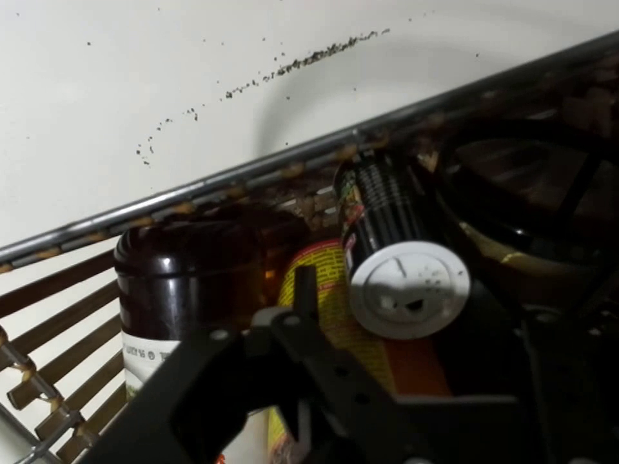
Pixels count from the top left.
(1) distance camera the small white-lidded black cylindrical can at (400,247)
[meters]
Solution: about 0.150m
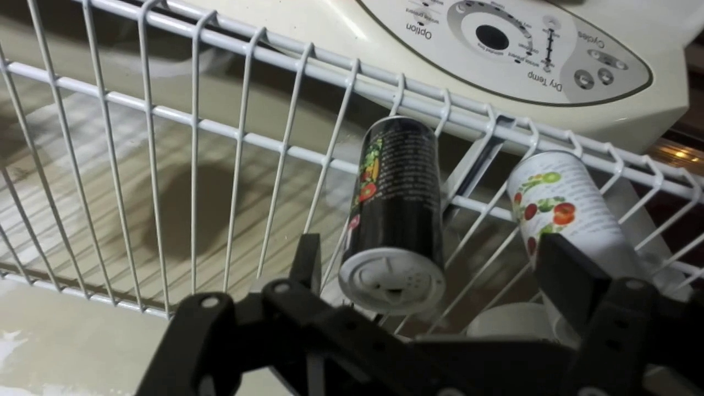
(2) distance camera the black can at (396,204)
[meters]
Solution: about 0.157m
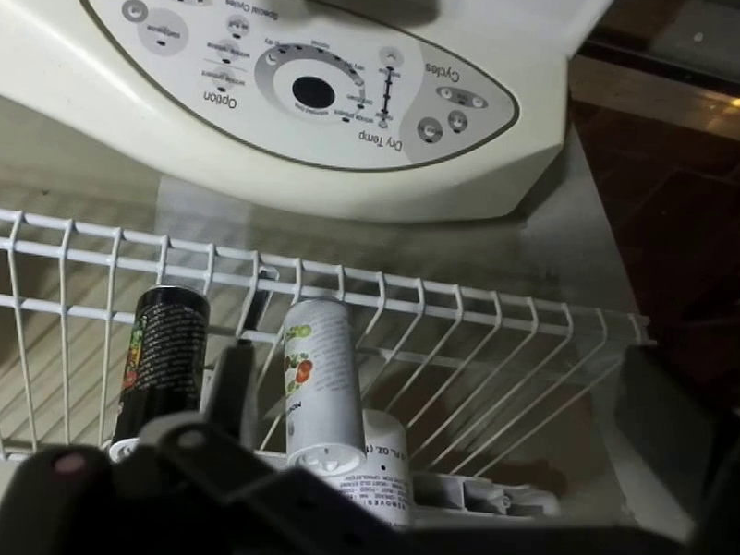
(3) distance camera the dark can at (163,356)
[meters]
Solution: about 0.328m
